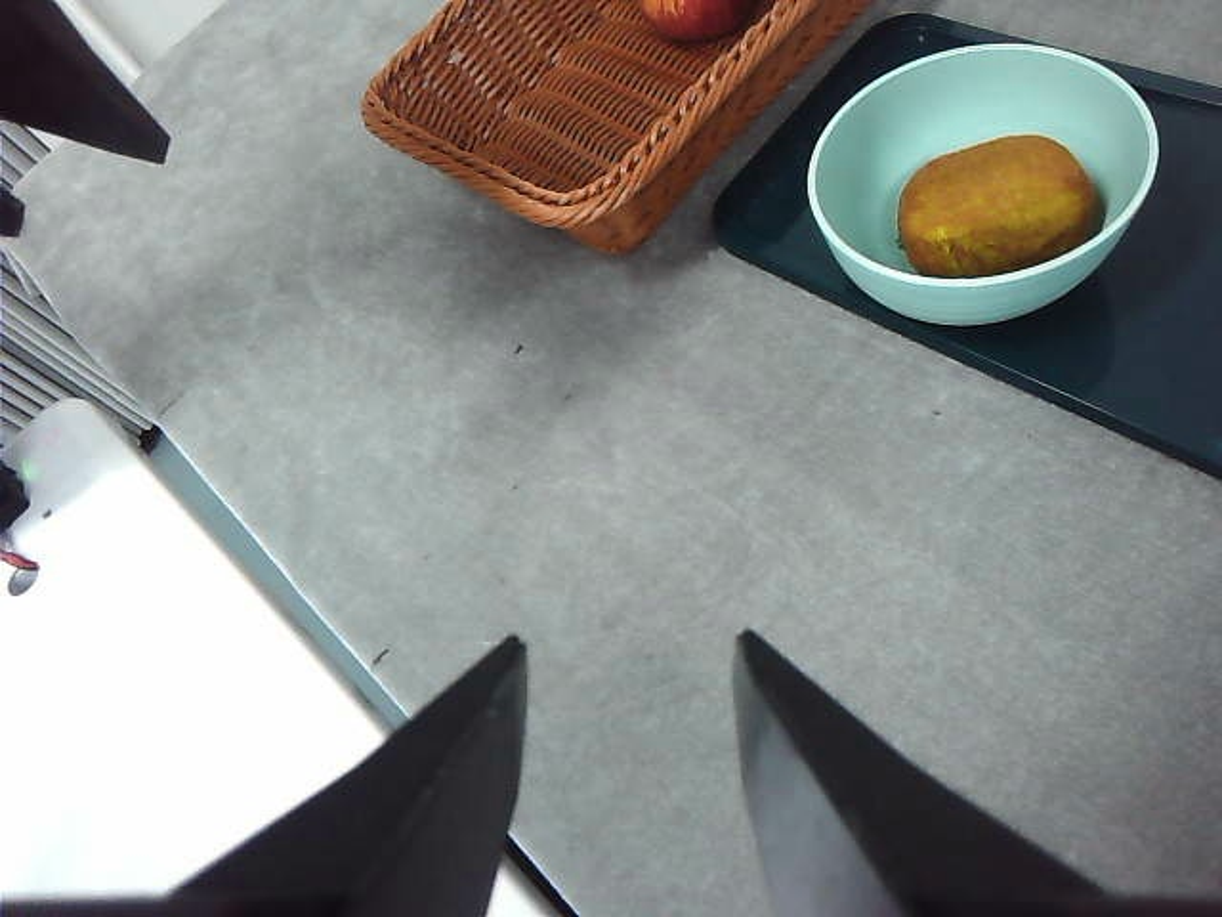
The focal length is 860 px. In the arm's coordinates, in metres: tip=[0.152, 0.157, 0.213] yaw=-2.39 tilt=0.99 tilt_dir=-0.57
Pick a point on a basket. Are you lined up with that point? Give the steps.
Basket: at (558, 106)
Spot straight below the gripper: (833, 860)
Error right in the image ≈ -0.103 m
Error up in the image ≈ 0.389 m
Image right, in the arm's axes = (cos(yaw), sin(yaw)) = (cos(-2.39), sin(-2.39)) = (-0.731, -0.683)
Image up, in the arm's axes = (-sin(yaw), cos(yaw)) = (0.683, -0.731)
Move = error right × image right + error up × image up = -0.103 × (-0.731, -0.683) + 0.389 × (0.683, -0.731) = (0.341, -0.214) m
Goal = tip + move = (0.152, 0.157) + (0.341, -0.214) = (0.493, -0.057) m
Distance to move = √(0.341² + (-0.214)²) = 0.403 m
Lined up (within 0.02 m)? 0.403 ≥ 0.02, so no
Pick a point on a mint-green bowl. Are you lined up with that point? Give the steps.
Mint-green bowl: at (951, 100)
Spot straight below the gripper: (833, 860)
Error right in the image ≈ 0.090 m
Error up in the image ≈ 0.280 m
Image right, in the arm's axes = (cos(yaw), sin(yaw)) = (cos(-2.39), sin(-2.39)) = (-0.731, -0.683)
Image up, in the arm's axes = (-sin(yaw), cos(yaw)) = (0.683, -0.731)
Move = error right × image right + error up × image up = 0.090 × (-0.731, -0.683) + 0.280 × (0.683, -0.731) = (0.125, -0.266) m
Goal = tip + move = (0.152, 0.157) + (0.125, -0.266) = (0.277, -0.109) m
Distance to move = √(0.125² + (-0.266)²) = 0.294 m
Lined up (within 0.02 m)? 0.294 ≥ 0.02, so no
